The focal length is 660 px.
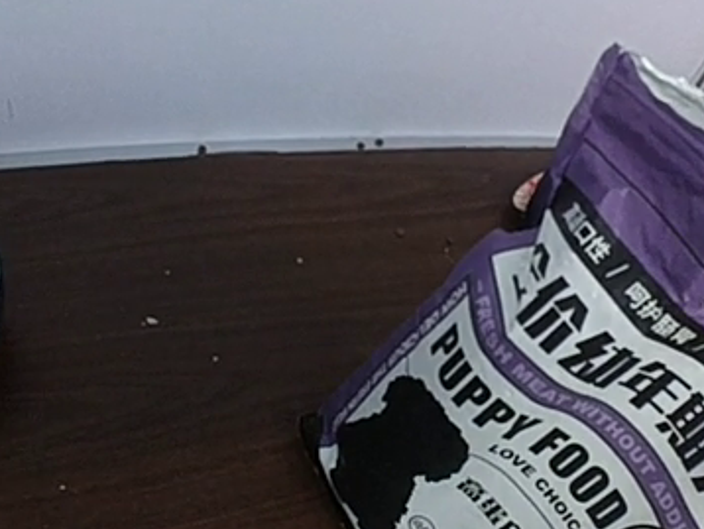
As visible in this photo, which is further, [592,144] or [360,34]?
[360,34]

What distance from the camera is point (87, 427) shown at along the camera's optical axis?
0.401 meters

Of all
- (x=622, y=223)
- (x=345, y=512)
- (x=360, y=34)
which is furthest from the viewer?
(x=360, y=34)

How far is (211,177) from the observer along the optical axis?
0.587 metres

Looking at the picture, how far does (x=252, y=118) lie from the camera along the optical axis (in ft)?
2.092

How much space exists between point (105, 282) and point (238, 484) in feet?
0.605

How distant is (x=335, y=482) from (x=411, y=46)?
1.419 ft

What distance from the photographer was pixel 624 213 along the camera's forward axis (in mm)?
244

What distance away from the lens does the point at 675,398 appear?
0.770 feet

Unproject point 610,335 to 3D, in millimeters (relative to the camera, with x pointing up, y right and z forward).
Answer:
(-29, 103, 251)

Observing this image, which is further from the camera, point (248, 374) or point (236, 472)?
point (248, 374)

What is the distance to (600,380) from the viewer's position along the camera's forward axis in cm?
25.6

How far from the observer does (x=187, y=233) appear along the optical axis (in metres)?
0.537

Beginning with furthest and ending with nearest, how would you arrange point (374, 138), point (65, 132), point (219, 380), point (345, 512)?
point (374, 138) → point (65, 132) → point (219, 380) → point (345, 512)

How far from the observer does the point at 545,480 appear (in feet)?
0.915

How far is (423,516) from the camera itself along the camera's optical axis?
1.103 feet

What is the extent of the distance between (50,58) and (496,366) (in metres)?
0.437

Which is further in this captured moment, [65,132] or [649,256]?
[65,132]

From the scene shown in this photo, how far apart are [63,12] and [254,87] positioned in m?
0.198

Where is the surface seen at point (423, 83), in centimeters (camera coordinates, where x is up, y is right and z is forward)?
(19.2, 7.5, 68.2)

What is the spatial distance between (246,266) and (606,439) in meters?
0.342

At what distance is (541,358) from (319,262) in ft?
1.000

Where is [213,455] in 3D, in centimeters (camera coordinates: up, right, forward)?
(-12.4, -9.2, 41.6)
